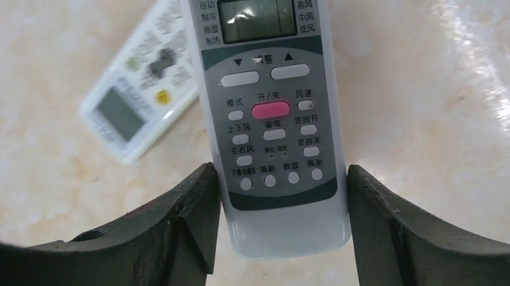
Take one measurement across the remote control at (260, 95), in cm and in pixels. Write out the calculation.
Actual size ≈ 4.9 cm
Edge pixels: (202, 103), (336, 87)
Apparent size = √((336 − 202)² + (103 − 87)²) = 135 px
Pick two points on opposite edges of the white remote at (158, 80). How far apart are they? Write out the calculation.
Actual size ≈ 5.0 cm
Edge pixels: (119, 51), (189, 103)
Apparent size = √((189 − 119)² + (103 − 51)²) = 87 px
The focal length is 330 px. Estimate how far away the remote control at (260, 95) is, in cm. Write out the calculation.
Depth = focal length × actual size ÷ apparent size = 330 × 4.9 ÷ 135 = 12.0 cm
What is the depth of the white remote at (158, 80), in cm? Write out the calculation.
Depth = focal length × actual size ÷ apparent size = 330 × 5.0 ÷ 87 = 19.0 cm
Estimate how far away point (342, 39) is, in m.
0.175
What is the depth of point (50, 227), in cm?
27.4
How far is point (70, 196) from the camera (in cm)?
25.9
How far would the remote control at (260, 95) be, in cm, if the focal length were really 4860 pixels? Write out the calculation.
Depth = focal length × actual size ÷ apparent size = 4860 × 4.9 ÷ 135 = 176.4 cm
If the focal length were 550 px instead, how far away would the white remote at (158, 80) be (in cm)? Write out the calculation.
Depth = focal length × actual size ÷ apparent size = 550 × 5.0 ÷ 87 = 31.6 cm
